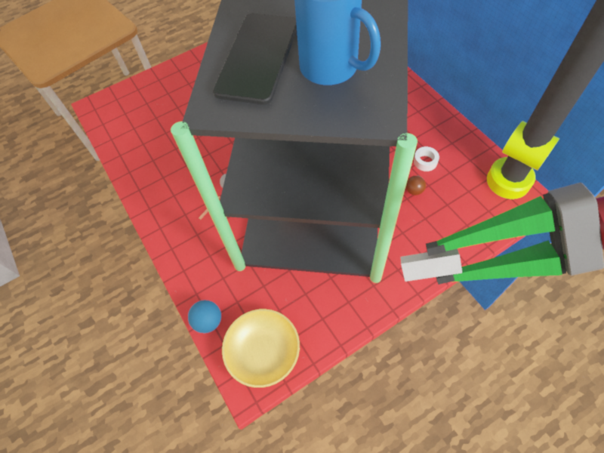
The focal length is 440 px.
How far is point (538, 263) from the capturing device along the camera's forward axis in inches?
17.61

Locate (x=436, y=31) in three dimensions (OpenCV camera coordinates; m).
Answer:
(0.323, -0.471, 1.073)

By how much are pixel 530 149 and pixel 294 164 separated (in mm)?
416

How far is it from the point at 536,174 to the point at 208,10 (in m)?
2.090

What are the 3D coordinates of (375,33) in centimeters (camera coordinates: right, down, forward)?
(7.5, -19.6, 45.1)

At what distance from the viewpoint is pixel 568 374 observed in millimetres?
1450

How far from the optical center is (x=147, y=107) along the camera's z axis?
106.0 cm

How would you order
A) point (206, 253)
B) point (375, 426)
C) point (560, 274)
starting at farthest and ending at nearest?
1. point (375, 426)
2. point (206, 253)
3. point (560, 274)

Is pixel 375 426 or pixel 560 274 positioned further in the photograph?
pixel 375 426

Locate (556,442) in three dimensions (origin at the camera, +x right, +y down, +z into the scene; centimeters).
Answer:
(77.5, 66.0, 135.7)

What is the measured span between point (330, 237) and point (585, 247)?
0.481m

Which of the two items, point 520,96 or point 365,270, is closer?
point 365,270

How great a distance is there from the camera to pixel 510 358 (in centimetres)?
148.4

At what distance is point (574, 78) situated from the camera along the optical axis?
2.104 ft

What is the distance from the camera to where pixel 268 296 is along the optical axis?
81.4cm

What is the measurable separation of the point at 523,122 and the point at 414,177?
0.696ft

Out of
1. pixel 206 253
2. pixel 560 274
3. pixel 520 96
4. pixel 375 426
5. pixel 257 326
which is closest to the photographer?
pixel 560 274

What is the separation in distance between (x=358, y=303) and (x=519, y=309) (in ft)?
3.360

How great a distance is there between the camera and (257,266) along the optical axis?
0.841 m

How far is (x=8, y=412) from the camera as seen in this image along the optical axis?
1490 mm

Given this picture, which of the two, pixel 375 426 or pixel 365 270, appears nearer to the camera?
pixel 365 270

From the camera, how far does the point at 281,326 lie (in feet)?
2.527

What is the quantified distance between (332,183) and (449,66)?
611 mm
